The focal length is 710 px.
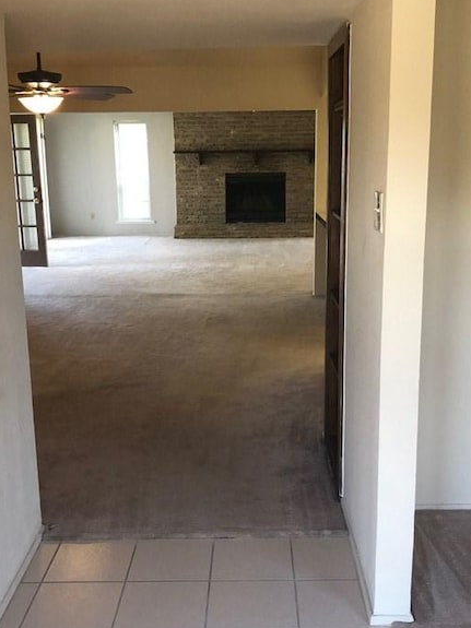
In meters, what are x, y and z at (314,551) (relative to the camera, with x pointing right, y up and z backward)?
(0.31, -0.93, -2.77)

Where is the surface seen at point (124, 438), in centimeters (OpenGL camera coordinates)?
(-61, -69, -390)

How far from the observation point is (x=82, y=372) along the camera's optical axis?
16.6 feet

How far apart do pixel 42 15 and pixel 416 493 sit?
7.90 feet

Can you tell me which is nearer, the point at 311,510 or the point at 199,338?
the point at 311,510

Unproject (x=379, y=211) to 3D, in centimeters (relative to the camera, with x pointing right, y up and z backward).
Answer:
(45, 32, -220)

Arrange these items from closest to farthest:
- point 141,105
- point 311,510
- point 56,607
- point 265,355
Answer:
1. point 56,607
2. point 311,510
3. point 265,355
4. point 141,105

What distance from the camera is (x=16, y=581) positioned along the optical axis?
2.58 metres

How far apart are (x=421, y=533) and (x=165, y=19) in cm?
222

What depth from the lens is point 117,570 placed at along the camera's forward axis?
2.67 m

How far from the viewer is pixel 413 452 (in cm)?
225

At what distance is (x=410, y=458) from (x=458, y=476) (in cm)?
92

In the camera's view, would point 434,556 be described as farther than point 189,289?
No

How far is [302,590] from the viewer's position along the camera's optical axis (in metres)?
2.52

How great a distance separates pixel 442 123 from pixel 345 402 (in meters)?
1.17

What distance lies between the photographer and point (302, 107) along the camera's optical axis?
24.0 feet

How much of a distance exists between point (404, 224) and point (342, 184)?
0.89 meters

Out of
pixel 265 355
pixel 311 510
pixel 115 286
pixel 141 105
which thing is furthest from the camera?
pixel 115 286

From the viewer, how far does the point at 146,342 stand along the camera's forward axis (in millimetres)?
5846

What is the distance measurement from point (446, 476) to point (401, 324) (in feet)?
3.87

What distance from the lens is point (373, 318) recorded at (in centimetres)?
231

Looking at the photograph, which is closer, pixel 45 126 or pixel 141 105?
pixel 141 105

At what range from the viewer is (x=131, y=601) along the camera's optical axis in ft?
8.12
